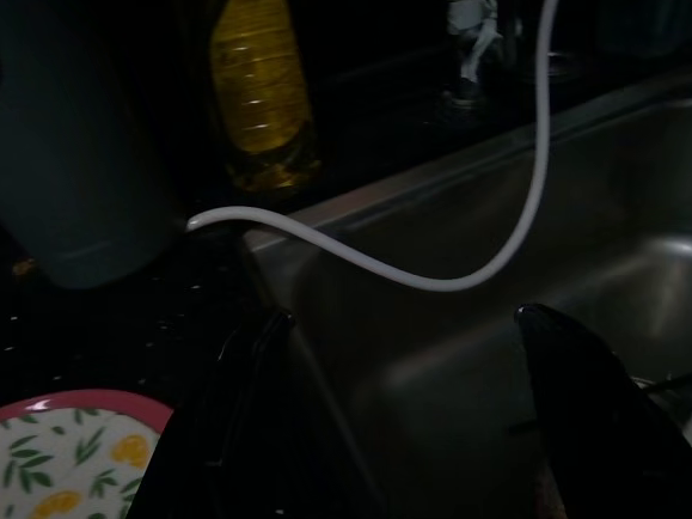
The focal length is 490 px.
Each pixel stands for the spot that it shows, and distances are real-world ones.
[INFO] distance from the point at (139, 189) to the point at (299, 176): 13.3 centimetres
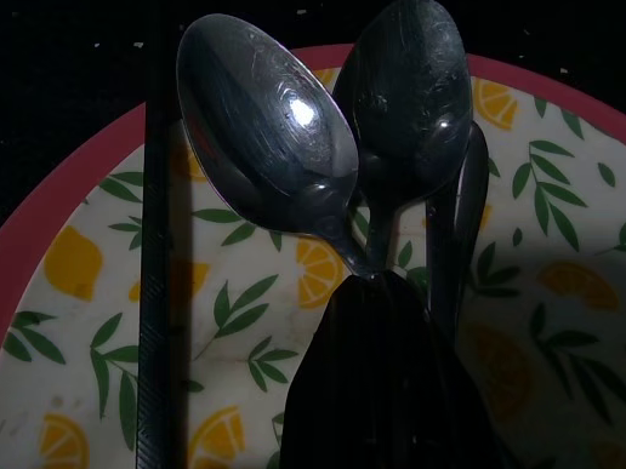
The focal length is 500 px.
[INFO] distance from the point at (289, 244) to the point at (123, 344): 4.8 centimetres
